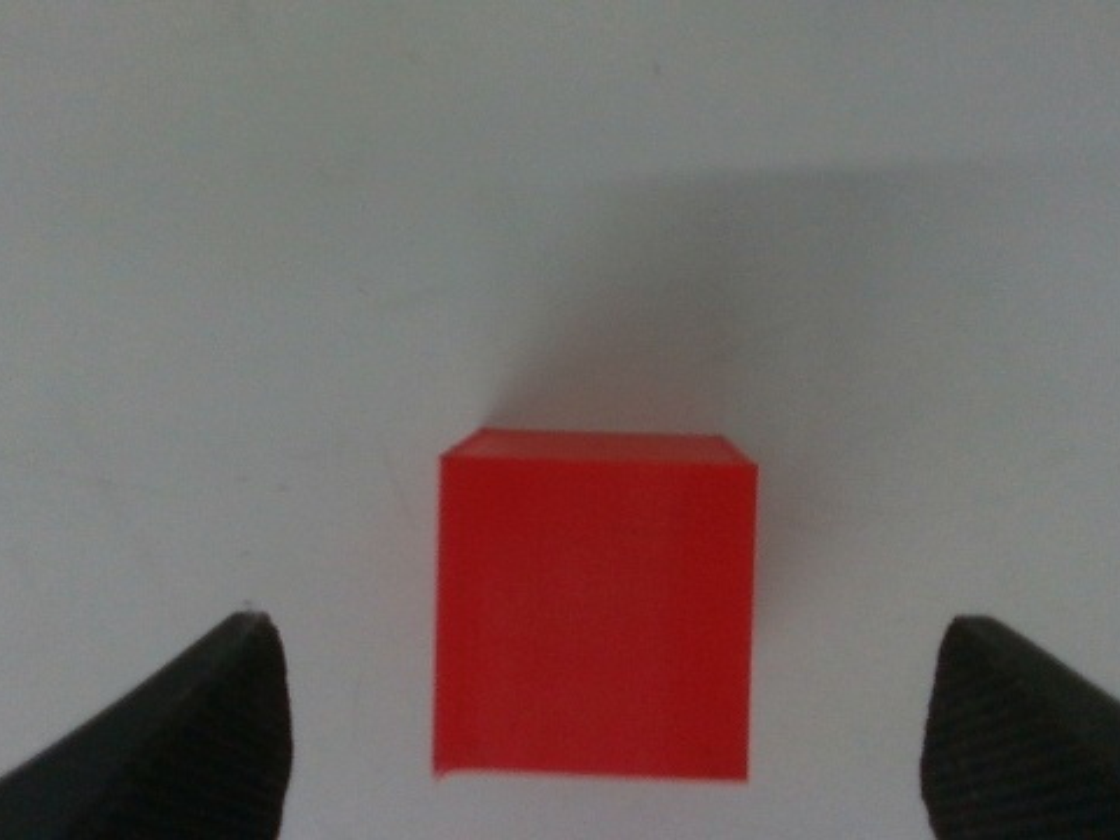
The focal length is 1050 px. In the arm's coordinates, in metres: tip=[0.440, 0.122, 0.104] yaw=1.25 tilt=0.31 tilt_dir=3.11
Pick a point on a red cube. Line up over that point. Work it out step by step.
Red cube: at (596, 528)
Going straight down, the gripper lands at: (616, 603)
Error right in the image ~ -0.003 m
Error up in the image ~ 0.012 m
Image right, in the arm's axes = (cos(yaw), sin(yaw)) = (cos(1.25), sin(1.25)) = (0.315, 0.949)
Image up, in the arm's axes = (-sin(yaw), cos(yaw)) = (-0.949, 0.315)
Move = error right * image right + error up * image up = -0.003 * (0.315, 0.949) + 0.012 * (-0.949, 0.315) = (-0.012, 0.001) m
Target = tip + move = (0.440, 0.122) + (-0.012, 0.001) = (0.428, 0.123) m
Length of the move = sqrt((-0.012)**2 + 0.001**2) = 0.012 m
Lined up already (within 0.02 m)? 0.012 < 0.02, so yes
